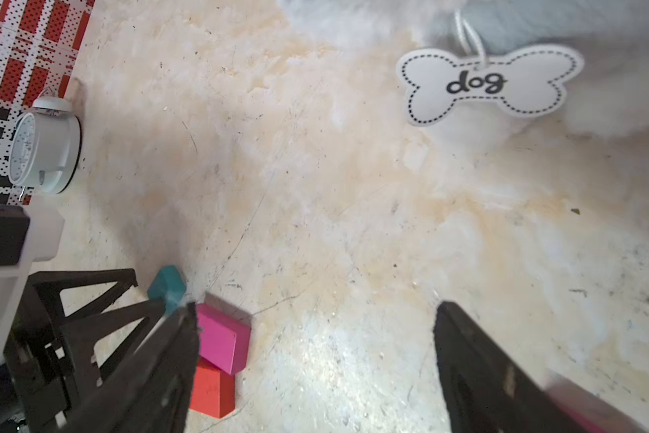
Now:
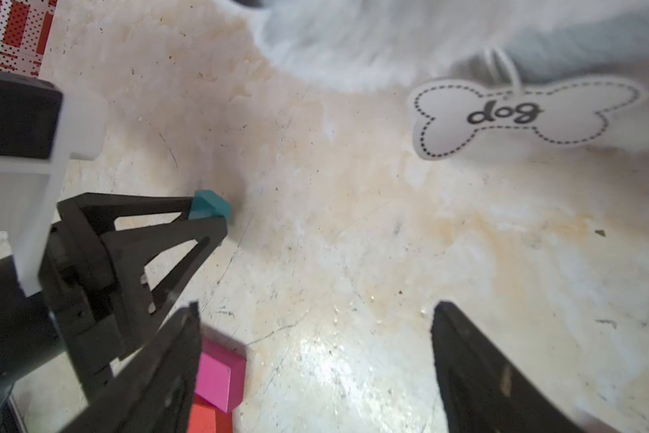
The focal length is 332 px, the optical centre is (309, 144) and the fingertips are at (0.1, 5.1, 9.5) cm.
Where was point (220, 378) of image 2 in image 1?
[226, 342]
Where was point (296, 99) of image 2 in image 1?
[308, 91]
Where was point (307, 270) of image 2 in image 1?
[311, 246]
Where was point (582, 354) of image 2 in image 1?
[555, 321]
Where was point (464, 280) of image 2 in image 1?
[452, 254]
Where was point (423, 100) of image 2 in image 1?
[409, 69]
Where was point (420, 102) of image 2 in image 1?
[407, 70]
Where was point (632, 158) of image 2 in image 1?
[605, 143]
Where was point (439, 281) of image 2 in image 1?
[430, 255]
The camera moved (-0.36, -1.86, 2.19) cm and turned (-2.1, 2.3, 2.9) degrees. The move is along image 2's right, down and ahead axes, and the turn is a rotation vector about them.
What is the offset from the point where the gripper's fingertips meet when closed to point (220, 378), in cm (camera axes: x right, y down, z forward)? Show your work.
Match in image 1: (226, 342)
Lens distortion: small
Corrected for the turn = (226, 342) rotated by (2.1, -2.3, -2.9) degrees = (223, 332)
Disparity in y = 332 - 378 = -46 px
Pixels from centre = 332 - 144 = 188 px
Depth = (focal length * move down - pixels from centre * move ahead) / disparity = (332 * (-1.86) - 188 * 2.19) / (-46) = (-617.52 - 411.72) / (-46) = -1029.24 / (-46) = 22.4 cm
Right of the camera: about -6.0 cm
Down from the camera: about 14.7 cm
Offset = (right, down, depth) - fingertips = (-6.0, 14.7, 22.4) - (0.1, 5.1, 9.5) = (-6.1, 9.6, 12.9) cm
Would closing now pinch that exact spot? no
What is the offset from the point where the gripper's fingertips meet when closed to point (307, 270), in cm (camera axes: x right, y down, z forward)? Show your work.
Match in image 1: (311, 246)
Lens distortion: small
Corrected for the turn = (311, 246) rotated by (2.1, -2.3, -2.9) degrees = (303, 233)
Disparity in y = 233 - 270 = -37 px
Pixels from centre = 233 - 144 = 89 px
Depth = (focal length * move down - pixels from centre * move ahead) / disparity = (332 * (-1.86) - 89 * 2.19) / (-37) = (-617.52 - 194.91) / (-37) = -812.43 / (-37) = 22.0 cm
Right of the camera: about -0.1 cm
Down from the camera: about 7.8 cm
Offset = (right, down, depth) - fingertips = (-0.1, 7.8, 22.0) - (0.1, 5.1, 9.5) = (-0.2, 2.7, 12.5) cm
Would closing now pinch that exact spot? no
